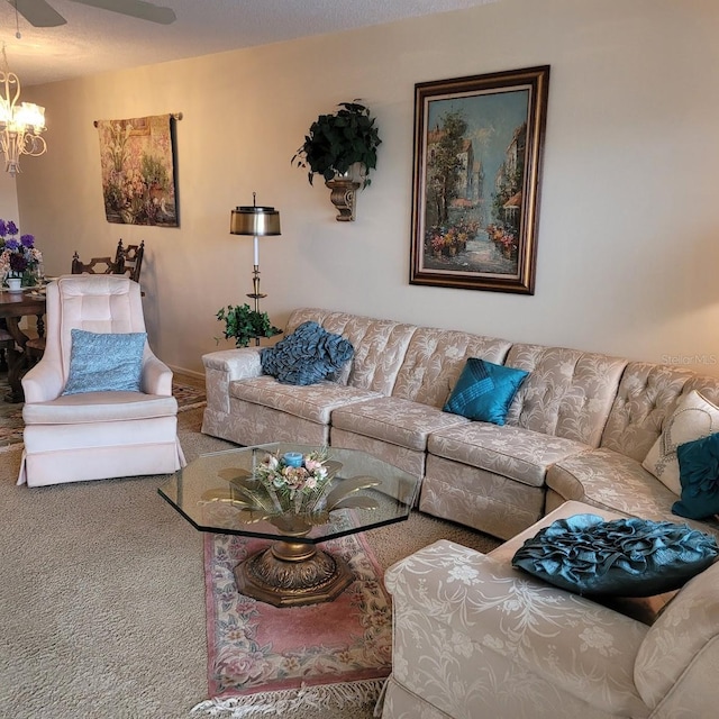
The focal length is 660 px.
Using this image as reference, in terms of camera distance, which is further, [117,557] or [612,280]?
[612,280]

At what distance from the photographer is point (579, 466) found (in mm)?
2756

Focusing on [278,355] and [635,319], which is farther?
[278,355]

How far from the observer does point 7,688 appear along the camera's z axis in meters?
2.04

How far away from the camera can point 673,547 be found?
160 centimetres

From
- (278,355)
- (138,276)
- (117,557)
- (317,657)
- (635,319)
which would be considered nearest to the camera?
(317,657)

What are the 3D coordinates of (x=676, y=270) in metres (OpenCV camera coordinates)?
(1.53, -0.43, 3.17)

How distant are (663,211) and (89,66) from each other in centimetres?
495

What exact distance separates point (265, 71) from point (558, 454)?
350 centimetres

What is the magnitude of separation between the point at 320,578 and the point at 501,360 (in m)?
1.61

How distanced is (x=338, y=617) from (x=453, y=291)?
2210 mm

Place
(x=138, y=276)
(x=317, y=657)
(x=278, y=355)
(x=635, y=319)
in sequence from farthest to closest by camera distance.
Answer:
(x=138, y=276)
(x=278, y=355)
(x=635, y=319)
(x=317, y=657)

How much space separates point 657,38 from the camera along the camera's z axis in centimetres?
308

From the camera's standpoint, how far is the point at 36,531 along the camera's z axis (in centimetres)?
303

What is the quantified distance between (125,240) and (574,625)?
579 cm

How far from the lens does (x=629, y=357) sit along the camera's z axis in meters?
3.38

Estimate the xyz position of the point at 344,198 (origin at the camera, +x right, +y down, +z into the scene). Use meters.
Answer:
(-0.10, -1.05, 4.27)

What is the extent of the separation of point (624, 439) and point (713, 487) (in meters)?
0.75

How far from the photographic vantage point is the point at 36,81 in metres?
6.57

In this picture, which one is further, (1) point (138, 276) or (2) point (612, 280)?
(1) point (138, 276)

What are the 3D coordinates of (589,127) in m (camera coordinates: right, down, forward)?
(1.17, -1.18, 3.35)

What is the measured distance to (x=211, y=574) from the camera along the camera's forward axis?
2688 mm

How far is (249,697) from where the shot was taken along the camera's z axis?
202 centimetres
